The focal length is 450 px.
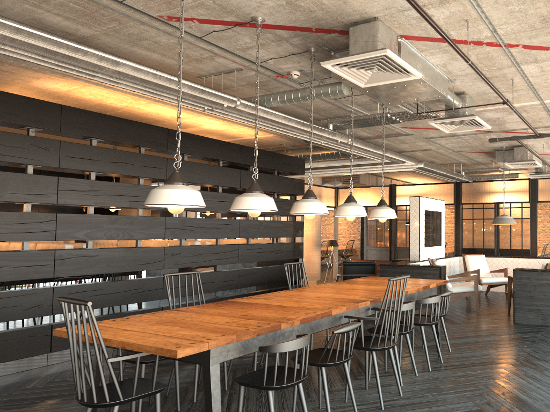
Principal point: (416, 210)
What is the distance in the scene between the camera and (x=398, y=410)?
11.4 ft

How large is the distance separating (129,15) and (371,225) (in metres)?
10.9

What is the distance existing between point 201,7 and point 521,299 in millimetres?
5545

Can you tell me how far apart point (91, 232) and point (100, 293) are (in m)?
0.70

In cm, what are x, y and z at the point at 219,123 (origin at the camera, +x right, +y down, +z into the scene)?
(-310, -137, 701)

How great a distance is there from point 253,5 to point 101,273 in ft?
12.1

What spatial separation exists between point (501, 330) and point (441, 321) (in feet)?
4.96

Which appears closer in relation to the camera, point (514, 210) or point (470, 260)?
point (470, 260)

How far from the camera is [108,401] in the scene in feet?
7.94

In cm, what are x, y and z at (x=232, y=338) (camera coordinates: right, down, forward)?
(-106, 74, 258)

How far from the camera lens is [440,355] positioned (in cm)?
477

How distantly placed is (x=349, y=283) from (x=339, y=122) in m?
2.23

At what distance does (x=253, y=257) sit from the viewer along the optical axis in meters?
7.13

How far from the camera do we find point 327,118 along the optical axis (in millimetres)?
6675

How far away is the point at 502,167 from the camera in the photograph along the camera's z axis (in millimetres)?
11686

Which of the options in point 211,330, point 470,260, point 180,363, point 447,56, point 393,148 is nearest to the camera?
point 211,330

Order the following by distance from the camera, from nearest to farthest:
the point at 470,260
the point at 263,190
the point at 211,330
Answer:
the point at 211,330, the point at 263,190, the point at 470,260

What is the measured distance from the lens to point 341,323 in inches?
143

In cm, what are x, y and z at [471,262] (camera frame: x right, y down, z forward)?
(121, 113, 977)

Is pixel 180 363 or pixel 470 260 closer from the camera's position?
pixel 180 363

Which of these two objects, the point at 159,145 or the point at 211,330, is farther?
the point at 159,145

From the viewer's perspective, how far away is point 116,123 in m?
5.25

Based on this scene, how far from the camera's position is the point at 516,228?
1217 centimetres
